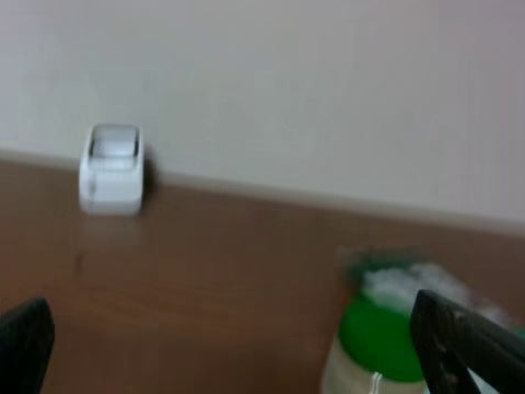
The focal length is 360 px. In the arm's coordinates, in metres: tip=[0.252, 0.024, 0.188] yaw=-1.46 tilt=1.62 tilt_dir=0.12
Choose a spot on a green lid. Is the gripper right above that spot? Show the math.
Green lid: at (373, 329)
Where the gripper would land: below the image
Gap right in the image ≈ 0.108 m
Gap up in the image ≈ 0.113 m
Image right, in the arm's axes = (cos(yaw), sin(yaw)) = (cos(-1.46), sin(-1.46)) = (0.111, -0.994)
Image up, in the arm's axes = (-sin(yaw), cos(yaw)) = (0.994, 0.111)
Move = gap right · image right + gap up · image up = 0.108 · (0.111, -0.994) + 0.113 · (0.994, 0.111) = (0.124, -0.095) m
New position = tip + move = (0.252, 0.024) + (0.124, -0.095) = (0.376, -0.071) m
Distance to move = √(0.124² + (-0.095)²) = 0.156 m
Lined up (within 0.02 m)? 0.156 ≥ 0.02, so no
